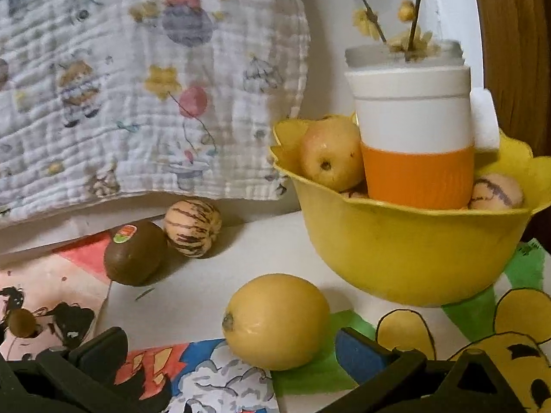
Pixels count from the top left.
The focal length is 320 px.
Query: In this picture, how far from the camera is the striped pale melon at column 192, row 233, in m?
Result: About 0.275 m.
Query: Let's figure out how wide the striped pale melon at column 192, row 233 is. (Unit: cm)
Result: Close to 5.2 cm.
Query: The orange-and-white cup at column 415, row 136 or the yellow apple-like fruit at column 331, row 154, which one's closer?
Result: The nearer one is the orange-and-white cup.
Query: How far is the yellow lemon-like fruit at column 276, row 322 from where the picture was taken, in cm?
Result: It's about 15.5 cm away.
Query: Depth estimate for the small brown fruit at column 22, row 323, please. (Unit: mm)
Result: The camera is 240 mm from the small brown fruit at column 22, row 323.
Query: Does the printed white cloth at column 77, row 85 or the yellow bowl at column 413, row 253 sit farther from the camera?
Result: The farther one is the printed white cloth.
